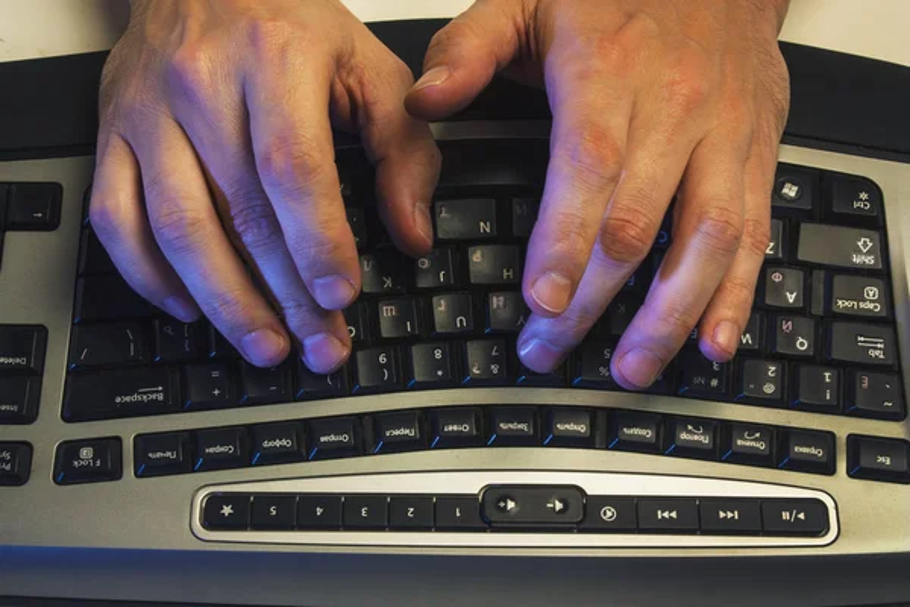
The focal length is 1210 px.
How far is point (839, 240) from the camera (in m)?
0.413
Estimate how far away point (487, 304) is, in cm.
40.4
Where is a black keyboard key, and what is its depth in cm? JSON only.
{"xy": [122, 393], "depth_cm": 40.0}
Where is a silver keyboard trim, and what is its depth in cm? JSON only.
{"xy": [514, 539], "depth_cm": 39.4}
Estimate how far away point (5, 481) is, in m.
0.395
